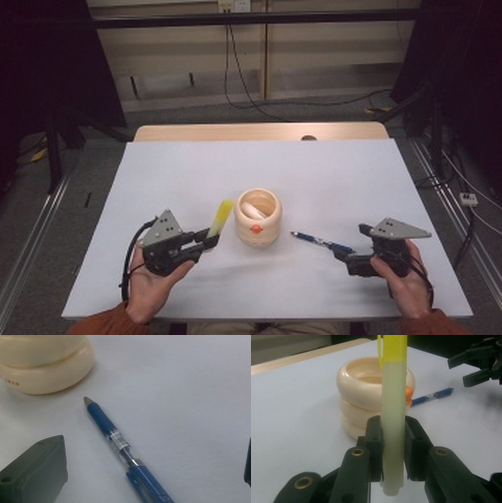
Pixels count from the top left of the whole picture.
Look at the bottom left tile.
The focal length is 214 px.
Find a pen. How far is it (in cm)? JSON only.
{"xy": [135, 465], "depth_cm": 14.7}
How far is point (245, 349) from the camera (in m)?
0.257
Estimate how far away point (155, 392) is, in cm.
21.2
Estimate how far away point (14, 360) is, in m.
0.183
